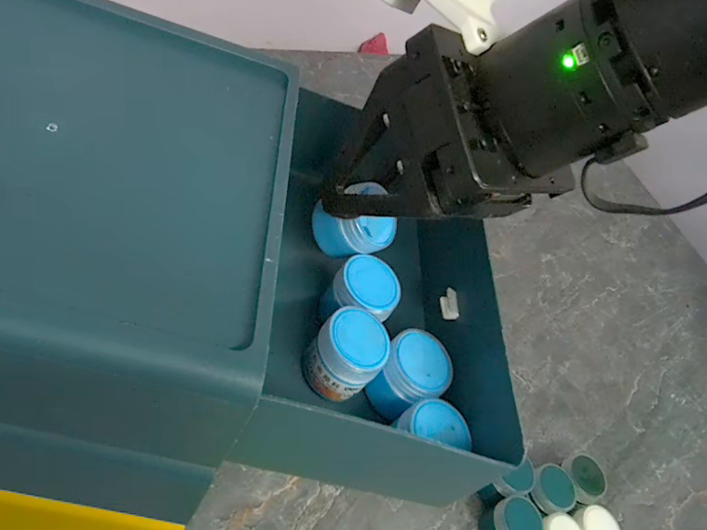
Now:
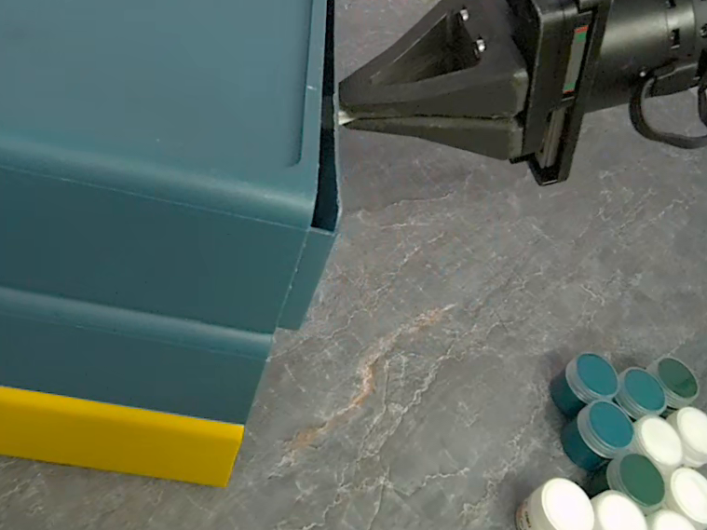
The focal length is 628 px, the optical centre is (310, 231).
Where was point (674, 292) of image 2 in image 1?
[597, 382]
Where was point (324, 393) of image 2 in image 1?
[263, 472]
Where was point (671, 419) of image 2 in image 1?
[577, 516]
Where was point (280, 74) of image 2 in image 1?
[241, 238]
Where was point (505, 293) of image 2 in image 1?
hidden
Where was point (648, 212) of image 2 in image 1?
[582, 300]
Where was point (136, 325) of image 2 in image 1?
[89, 453]
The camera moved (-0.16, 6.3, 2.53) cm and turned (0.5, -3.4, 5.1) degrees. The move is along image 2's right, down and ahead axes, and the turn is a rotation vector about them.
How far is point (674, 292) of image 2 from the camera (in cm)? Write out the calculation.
Match in image 1: (597, 382)
Lens distortion: small, but non-square pixels can throw off triangulation
Depth by eye ≈ 55.0 cm
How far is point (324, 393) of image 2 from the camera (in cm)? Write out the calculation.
Match in image 1: (263, 472)
Lens distortion: small, but non-square pixels can throw off triangulation
Depth by eye ≈ 40.8 cm
